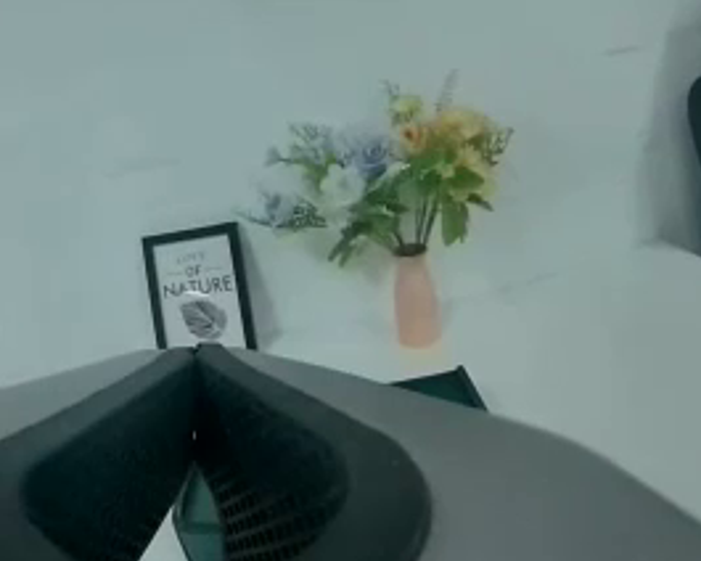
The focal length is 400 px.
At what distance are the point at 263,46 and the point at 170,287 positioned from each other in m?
0.38

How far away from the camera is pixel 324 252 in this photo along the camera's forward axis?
60.3 cm

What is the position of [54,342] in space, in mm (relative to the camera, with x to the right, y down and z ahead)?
(-513, 148, 612)

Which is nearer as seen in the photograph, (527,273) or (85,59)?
(85,59)

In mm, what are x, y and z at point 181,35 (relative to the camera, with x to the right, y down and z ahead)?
(-217, -335, 448)

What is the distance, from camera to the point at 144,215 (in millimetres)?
543

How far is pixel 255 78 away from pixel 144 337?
458 millimetres

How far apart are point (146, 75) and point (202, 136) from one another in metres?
0.12

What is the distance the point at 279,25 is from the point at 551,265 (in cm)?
54.9

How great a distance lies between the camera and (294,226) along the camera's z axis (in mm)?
494

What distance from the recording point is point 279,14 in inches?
18.11

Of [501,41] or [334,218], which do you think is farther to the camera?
[501,41]

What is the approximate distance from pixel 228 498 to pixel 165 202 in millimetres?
521

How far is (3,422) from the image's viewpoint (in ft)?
0.19

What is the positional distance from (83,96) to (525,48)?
2.172 feet

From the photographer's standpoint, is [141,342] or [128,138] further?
[141,342]

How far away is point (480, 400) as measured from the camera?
1.197 ft

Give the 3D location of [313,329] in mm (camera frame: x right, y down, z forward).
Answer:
(-55, 76, 649)

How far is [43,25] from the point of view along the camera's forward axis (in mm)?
396

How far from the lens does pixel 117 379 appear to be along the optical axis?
8.3 centimetres

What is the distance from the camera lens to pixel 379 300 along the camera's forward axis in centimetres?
64.3
